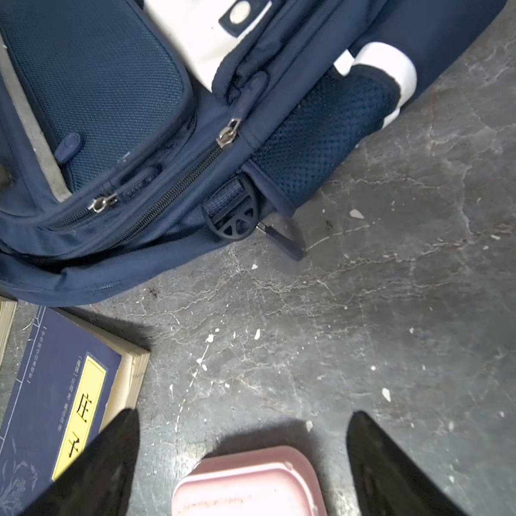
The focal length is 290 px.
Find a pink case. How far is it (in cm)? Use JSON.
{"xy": [263, 482], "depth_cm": 16.0}
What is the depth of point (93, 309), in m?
0.26
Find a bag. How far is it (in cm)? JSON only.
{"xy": [151, 156], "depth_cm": 16.2}
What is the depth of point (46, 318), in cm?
26.8
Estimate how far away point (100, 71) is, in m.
0.19
